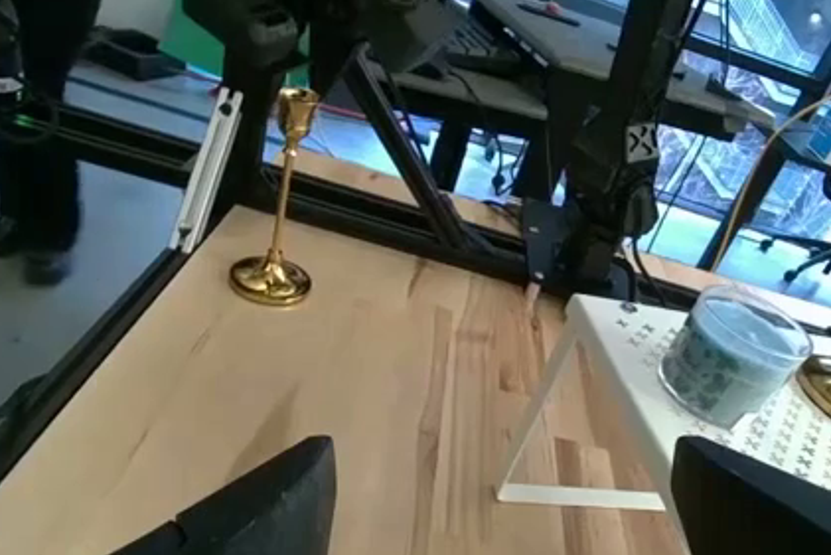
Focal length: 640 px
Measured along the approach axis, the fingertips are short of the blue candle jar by 15.2 cm.
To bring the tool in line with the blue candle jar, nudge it right.
